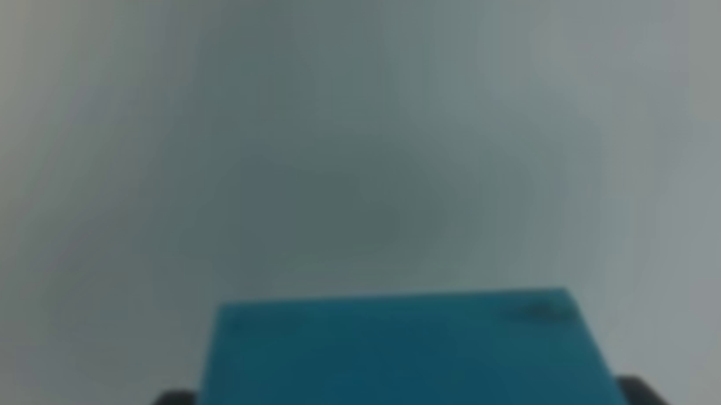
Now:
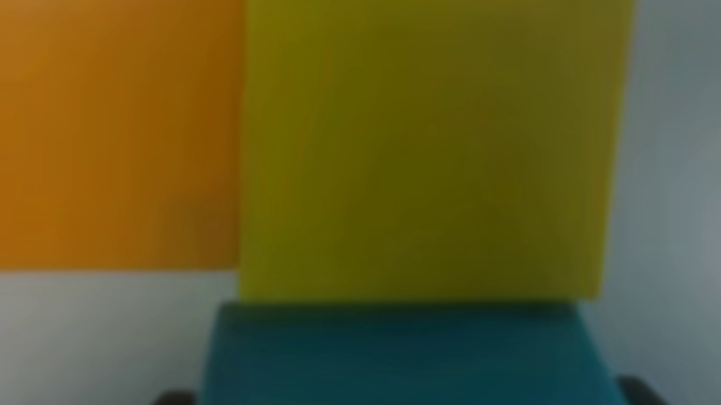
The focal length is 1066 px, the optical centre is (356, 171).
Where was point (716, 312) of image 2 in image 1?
out of view
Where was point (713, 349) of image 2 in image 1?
out of view
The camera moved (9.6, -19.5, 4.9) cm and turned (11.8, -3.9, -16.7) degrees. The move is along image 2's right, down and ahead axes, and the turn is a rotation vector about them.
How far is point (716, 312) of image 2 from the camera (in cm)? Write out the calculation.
In image 1: out of view, so can't triangulate
Estimated depth: about 16.7 cm
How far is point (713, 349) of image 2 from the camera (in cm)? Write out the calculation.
In image 1: out of view, so can't triangulate
Estimated depth: about 16.8 cm
